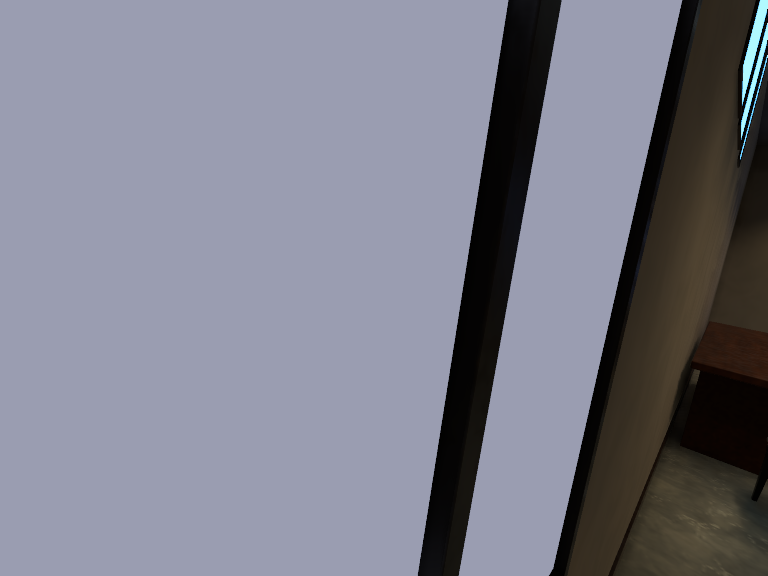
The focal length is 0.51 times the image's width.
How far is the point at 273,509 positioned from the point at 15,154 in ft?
0.509

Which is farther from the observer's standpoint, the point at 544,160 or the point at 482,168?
the point at 544,160

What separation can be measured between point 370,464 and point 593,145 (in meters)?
0.360

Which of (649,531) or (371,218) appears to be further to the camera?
(649,531)

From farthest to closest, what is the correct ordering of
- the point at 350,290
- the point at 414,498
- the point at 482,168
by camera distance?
the point at 414,498
the point at 482,168
the point at 350,290

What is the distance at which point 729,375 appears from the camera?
2.761 meters

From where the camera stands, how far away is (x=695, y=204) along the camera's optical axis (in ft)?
4.147

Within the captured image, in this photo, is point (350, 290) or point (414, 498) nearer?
point (350, 290)

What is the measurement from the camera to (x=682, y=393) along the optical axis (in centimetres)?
410.7

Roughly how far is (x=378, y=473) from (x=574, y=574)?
1036mm

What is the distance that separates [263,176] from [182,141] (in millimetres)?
28

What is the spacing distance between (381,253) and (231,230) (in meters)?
0.077

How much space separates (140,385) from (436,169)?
163 millimetres

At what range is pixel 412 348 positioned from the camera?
22.8cm

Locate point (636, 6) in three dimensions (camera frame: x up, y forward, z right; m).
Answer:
(0.282, 0.400, 0.253)

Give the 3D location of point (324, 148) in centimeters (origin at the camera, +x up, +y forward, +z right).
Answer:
(5.4, 15.4, -2.3)

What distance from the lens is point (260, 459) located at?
0.162 metres

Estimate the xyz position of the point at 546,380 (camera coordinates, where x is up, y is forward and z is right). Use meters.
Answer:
(-0.101, 0.436, 0.177)

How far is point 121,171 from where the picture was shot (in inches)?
4.20

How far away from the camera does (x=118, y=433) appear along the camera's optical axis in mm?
120

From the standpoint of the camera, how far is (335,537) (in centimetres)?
21.1

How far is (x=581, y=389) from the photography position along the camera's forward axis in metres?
0.573

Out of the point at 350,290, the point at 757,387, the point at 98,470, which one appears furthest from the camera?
the point at 757,387
